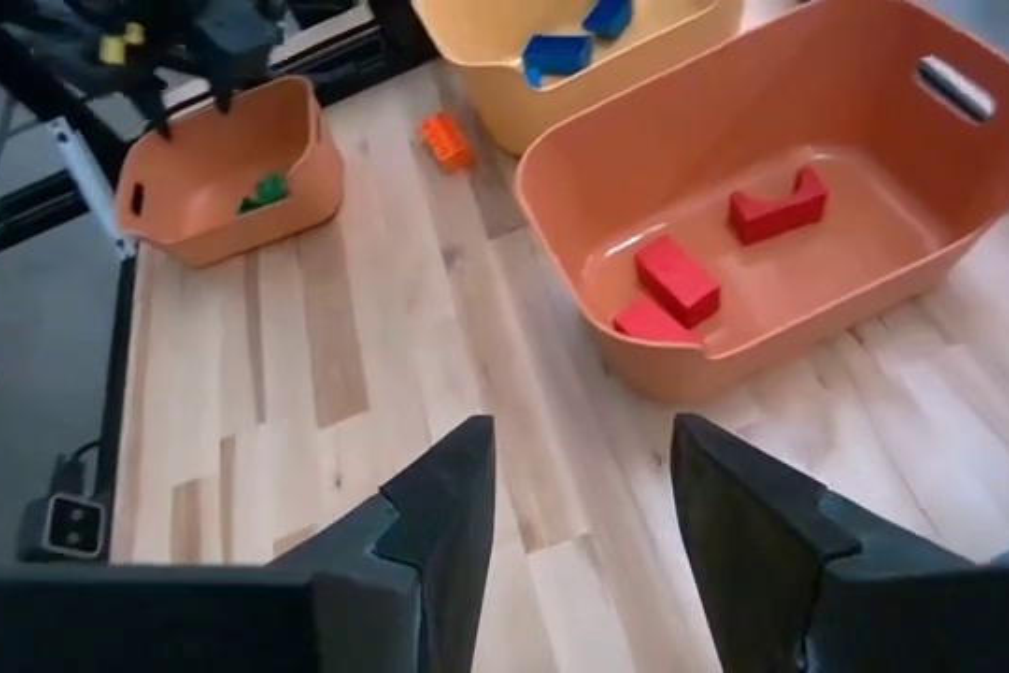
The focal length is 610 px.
Input: A person stands in front of the camera, facing it. Which of their hands, right or left, is nearer to the red block at pixel column 681, row 283?
Output: Left.
Input: Which of the blue block at pixel column 555, row 53 or the red block at pixel column 681, row 283 would a wiper moving downward from the image's top border reach sooner?
Output: The blue block.
Input: In pixel coordinates with the origin at the top-left and y increasing downward, which has the smaller y value: the blue block at pixel column 555, row 53 or the red block at pixel column 681, row 283?
Output: The blue block.
